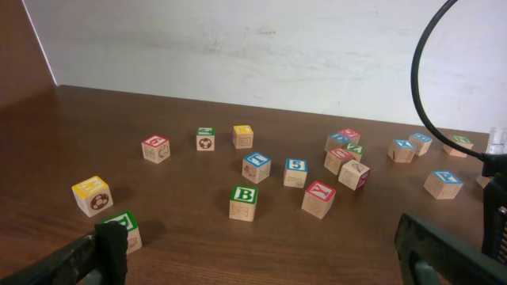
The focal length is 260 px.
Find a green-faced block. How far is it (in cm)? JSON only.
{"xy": [245, 192], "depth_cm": 31.8}
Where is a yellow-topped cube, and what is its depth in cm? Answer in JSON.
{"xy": [243, 131], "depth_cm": 45.1}
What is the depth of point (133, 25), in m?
0.566
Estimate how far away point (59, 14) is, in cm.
57.1
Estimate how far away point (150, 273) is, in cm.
25.2
